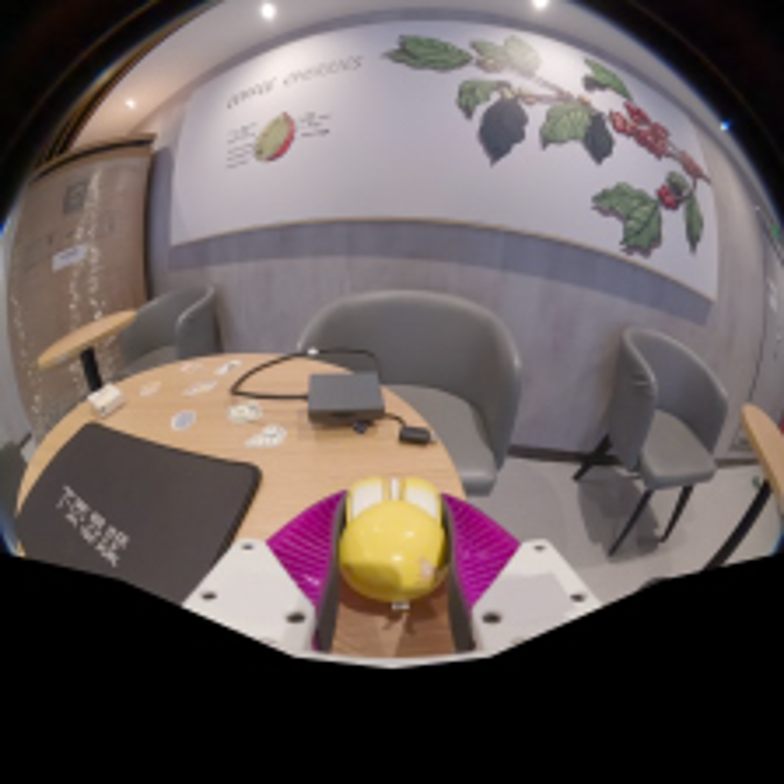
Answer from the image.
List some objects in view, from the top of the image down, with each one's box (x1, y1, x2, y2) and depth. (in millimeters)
1. gray chair: [119, 287, 220, 378], 1070 mm
2. gray chair: [298, 290, 522, 497], 1012 mm
3. black rectangular box: [308, 371, 385, 424], 289 mm
4. white sticker: [228, 402, 262, 424], 311 mm
5. white sticker: [172, 410, 196, 430], 282 mm
6. white sticker: [245, 424, 287, 448], 276 mm

